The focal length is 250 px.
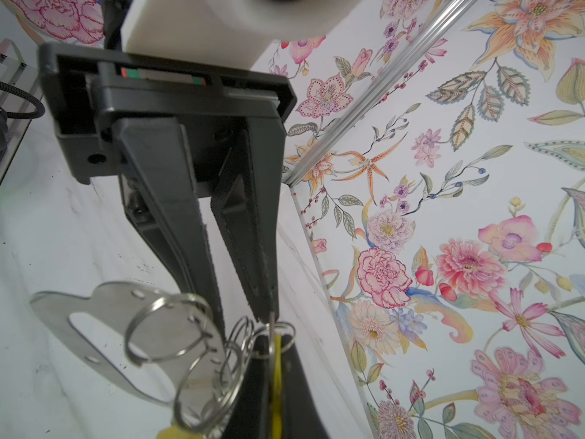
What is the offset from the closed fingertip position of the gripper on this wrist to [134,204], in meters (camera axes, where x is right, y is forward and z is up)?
(-0.064, 0.012, 0.053)

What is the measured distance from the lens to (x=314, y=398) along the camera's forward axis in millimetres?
530

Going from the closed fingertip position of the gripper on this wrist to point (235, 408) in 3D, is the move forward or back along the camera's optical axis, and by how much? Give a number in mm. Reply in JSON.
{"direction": "back", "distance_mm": 34}

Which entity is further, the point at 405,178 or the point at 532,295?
the point at 405,178

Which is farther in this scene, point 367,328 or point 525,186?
point 367,328

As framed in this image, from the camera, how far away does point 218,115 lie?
0.09 meters

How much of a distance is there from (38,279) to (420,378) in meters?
0.74

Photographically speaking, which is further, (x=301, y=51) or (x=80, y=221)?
(x=301, y=51)

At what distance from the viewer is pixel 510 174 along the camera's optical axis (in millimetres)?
542

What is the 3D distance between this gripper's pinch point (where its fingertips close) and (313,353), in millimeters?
556

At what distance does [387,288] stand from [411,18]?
2.168 ft

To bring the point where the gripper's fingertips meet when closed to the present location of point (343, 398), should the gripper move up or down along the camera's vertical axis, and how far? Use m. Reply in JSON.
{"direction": "down", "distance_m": 0.329}

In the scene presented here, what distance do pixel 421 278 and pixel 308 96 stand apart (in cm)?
55.5

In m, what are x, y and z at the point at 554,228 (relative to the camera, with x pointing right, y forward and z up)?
(0.471, 0.491, -0.014)

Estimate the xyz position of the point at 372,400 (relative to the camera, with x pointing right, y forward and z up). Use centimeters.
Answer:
(19.7, 65.7, -42.4)

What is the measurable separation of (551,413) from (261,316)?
626 mm

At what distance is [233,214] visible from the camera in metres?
0.13

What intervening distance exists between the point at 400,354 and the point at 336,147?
60.0cm

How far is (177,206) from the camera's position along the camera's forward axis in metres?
0.08

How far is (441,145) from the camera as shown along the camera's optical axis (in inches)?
25.11

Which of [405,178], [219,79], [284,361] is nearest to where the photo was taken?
[284,361]

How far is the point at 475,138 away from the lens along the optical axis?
0.59 meters

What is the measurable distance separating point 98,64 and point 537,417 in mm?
724

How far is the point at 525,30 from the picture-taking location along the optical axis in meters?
0.56

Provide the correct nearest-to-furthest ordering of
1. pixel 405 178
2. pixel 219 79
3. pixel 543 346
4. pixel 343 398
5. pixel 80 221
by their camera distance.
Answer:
pixel 219 79 → pixel 80 221 → pixel 543 346 → pixel 343 398 → pixel 405 178

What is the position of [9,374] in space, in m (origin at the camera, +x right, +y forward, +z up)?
(-0.324, 0.260, -0.166)

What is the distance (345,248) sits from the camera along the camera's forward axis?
0.78 meters
